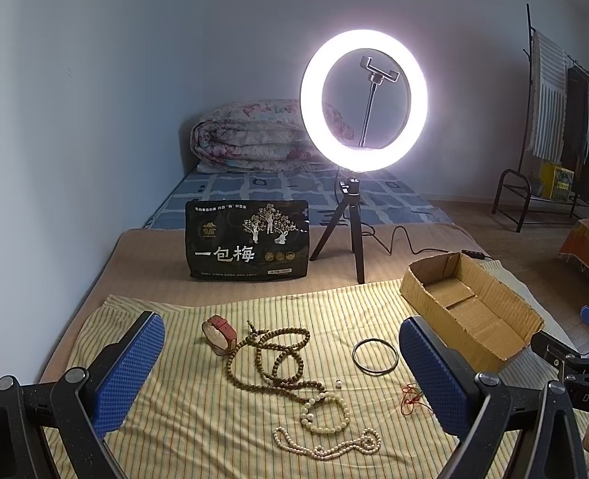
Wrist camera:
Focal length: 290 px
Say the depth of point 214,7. I'd estimate 1.210 m.
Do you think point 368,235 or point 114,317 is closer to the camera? Point 114,317 is closer to the camera.
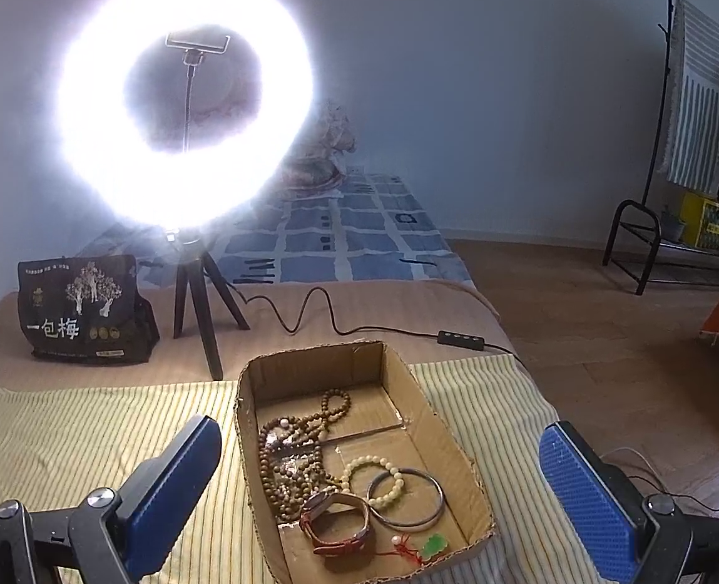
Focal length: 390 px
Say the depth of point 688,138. I'd estimate 1.205 m.
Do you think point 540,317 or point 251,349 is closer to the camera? Point 251,349 is closer to the camera.
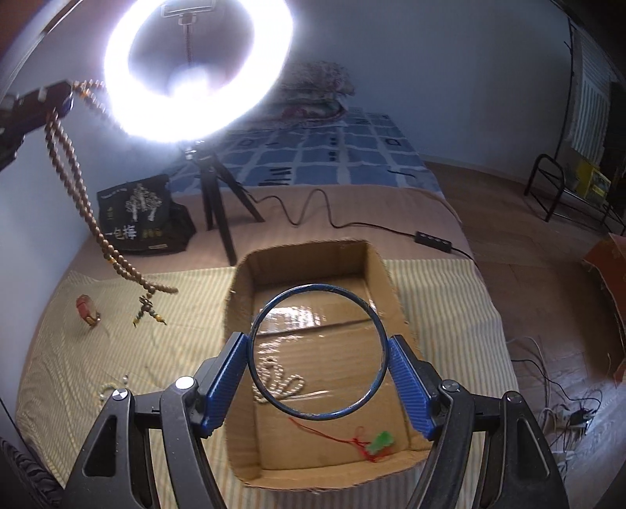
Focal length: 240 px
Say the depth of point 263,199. I'd estimate 0.506 m.
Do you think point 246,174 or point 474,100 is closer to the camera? Point 246,174 is closer to the camera.
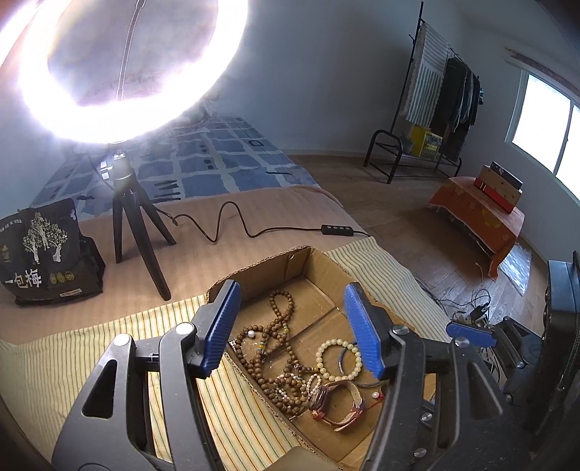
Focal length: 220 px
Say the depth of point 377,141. I'd estimate 1.859 m.
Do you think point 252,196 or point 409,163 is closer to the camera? Point 252,196 is closer to the camera.
